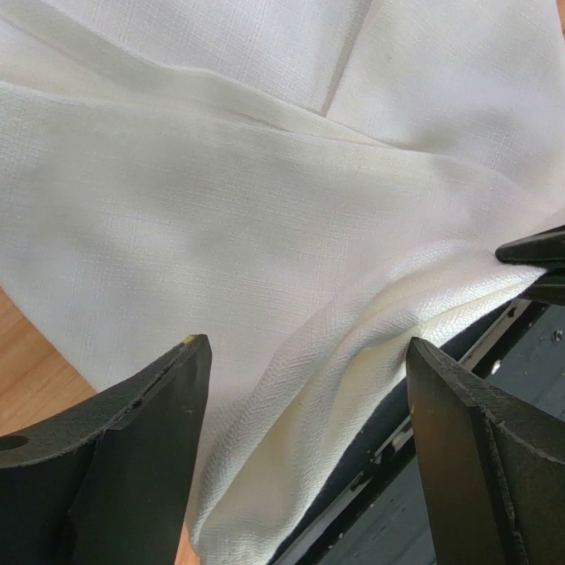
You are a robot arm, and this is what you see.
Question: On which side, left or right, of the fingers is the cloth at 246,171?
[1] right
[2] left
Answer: [2] left

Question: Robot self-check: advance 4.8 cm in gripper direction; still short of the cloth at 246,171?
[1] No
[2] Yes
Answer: [2] Yes

